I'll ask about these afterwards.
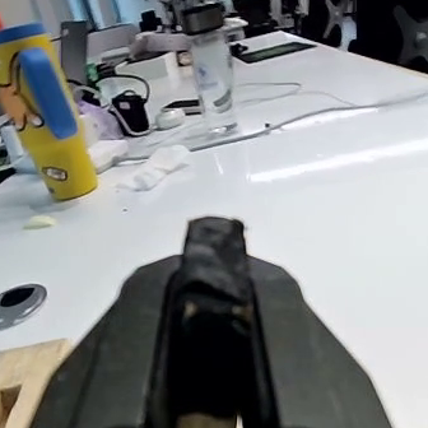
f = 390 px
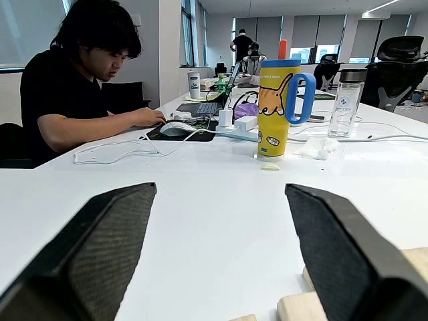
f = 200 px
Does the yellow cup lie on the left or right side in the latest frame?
right
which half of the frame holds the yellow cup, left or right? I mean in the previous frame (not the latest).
left
